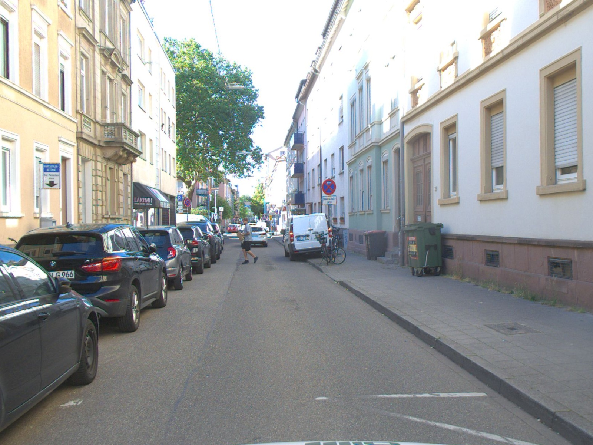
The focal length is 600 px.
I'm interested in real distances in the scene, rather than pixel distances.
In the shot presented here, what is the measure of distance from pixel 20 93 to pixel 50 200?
374 cm

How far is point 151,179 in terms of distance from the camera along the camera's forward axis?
37971 mm

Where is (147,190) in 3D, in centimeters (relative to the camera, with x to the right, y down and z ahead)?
(-802, -163, 3268)

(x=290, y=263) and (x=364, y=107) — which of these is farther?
(x=364, y=107)

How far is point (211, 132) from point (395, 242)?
148ft

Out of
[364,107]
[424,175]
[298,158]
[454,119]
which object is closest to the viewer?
[454,119]

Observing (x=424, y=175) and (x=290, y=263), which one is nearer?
(x=424, y=175)

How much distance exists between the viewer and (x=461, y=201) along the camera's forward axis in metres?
14.7

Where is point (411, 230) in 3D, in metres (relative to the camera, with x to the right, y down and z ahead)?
(3.10, 0.19, 15.95)

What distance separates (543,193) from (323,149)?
1287 inches

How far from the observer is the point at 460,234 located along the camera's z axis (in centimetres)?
1476

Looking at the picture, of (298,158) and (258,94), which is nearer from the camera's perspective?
(298,158)

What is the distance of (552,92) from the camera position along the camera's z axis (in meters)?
10.4

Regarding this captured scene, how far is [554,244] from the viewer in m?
10.1

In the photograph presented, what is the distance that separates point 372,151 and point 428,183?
21.9ft

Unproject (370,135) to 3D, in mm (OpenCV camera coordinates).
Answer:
(3125, -3491, 25083)

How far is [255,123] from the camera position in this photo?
70721 mm

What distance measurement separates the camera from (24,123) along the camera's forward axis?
684 inches

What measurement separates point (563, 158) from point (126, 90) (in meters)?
25.2

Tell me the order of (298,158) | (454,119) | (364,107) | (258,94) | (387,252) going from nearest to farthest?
(454,119)
(387,252)
(364,107)
(298,158)
(258,94)

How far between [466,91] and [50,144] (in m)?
13.1

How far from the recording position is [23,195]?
1718cm

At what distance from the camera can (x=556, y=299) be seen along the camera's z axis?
390 inches
